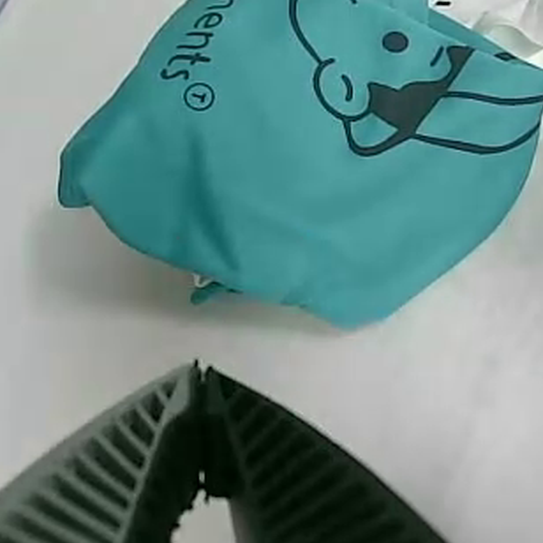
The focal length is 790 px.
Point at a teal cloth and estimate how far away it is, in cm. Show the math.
Position in the image: (311, 143)
Endpoints: (161, 28), (461, 258)
Size in pixels = √((461 − 161)² + (258 − 28)²) = 378 px
Physical size ≈ 16.1 cm
Distance from the camera = focal length × physical size ÷ size in pixels = 790 × 16.1 ÷ 378 = 33.6 cm
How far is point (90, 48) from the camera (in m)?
0.45
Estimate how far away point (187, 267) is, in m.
0.32
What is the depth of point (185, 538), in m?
0.31
